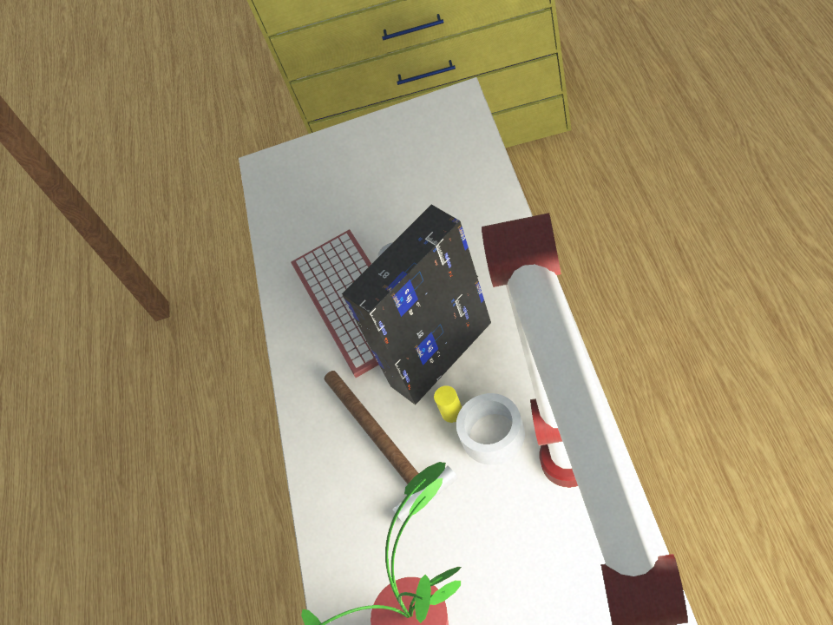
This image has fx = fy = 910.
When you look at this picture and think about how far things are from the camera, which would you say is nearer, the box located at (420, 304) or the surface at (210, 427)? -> The box located at (420, 304) is the nearer one.
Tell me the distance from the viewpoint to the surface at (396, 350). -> I'd say 4.6 ft.
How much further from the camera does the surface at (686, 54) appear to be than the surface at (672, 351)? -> The gap is 1.8 ft.
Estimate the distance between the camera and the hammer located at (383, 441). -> The hammer located at (383, 441) sits about 4.8 ft away.
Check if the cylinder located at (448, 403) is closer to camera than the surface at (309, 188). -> Yep.
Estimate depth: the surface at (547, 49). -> Roughly 8.4 ft from the viewpoint.
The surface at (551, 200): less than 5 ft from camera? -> Nope.
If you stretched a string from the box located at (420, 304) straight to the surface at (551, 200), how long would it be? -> About 4.7 ft.
